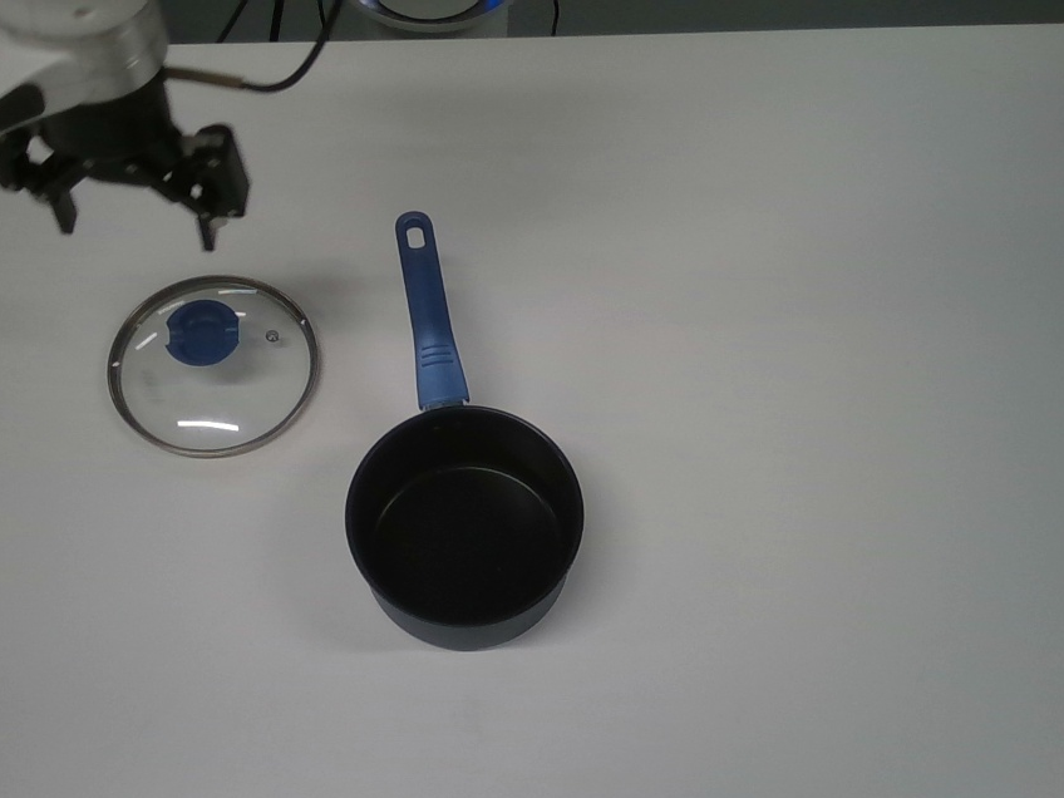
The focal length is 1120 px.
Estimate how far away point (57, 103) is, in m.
0.577
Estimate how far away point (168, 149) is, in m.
0.668
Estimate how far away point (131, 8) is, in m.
0.554
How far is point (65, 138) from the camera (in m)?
0.625
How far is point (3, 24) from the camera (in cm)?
54.8
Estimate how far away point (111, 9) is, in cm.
54.6
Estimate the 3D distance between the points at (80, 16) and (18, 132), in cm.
15.7
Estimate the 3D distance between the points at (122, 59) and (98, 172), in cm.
13.1
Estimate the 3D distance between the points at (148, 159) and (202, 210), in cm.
5.0
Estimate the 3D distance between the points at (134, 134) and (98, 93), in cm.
4.8
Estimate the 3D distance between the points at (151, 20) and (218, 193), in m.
0.139
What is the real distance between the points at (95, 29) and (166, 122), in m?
0.102
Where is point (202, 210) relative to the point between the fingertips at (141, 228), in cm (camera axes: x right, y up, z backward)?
5.4, 0.3, 4.3
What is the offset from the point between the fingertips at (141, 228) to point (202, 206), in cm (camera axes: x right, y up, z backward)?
5.5, 0.5, 4.6
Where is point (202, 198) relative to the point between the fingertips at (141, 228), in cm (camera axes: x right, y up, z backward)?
5.5, 1.0, 4.7
